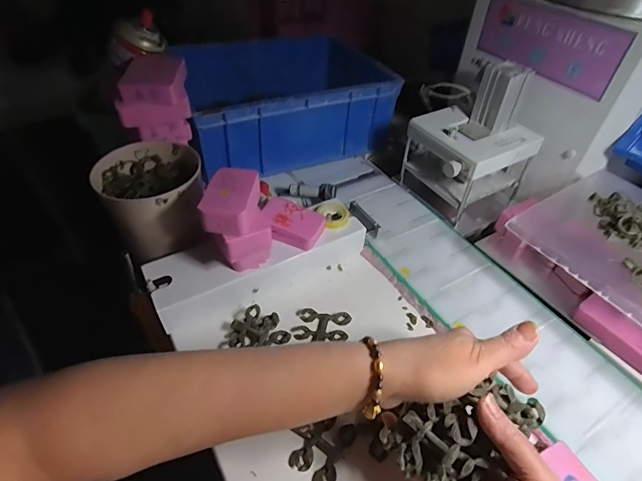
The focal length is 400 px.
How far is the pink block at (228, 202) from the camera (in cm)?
40.2
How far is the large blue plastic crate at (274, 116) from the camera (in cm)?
68.6
